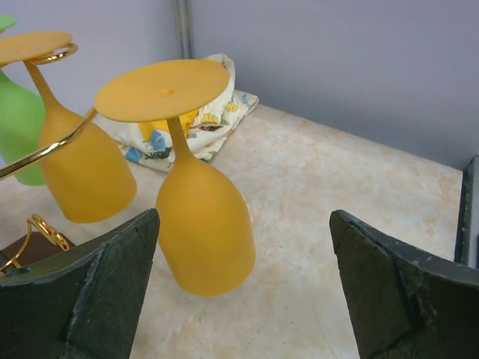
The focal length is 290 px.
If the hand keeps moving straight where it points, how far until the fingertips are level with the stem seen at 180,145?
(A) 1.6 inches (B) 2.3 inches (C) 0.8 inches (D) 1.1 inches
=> B
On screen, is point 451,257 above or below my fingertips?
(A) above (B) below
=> B
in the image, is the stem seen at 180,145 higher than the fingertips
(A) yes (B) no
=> A
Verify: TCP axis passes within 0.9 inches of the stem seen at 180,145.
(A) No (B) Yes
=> A
